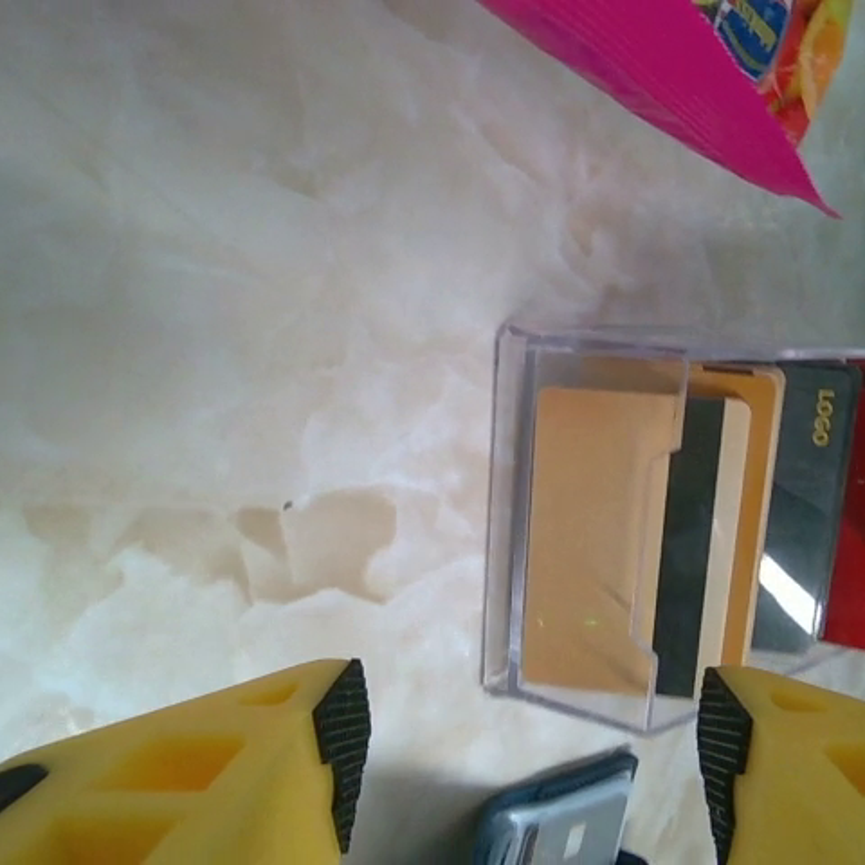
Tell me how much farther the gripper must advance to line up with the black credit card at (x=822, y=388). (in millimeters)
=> 112 mm
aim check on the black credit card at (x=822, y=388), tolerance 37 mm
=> nope
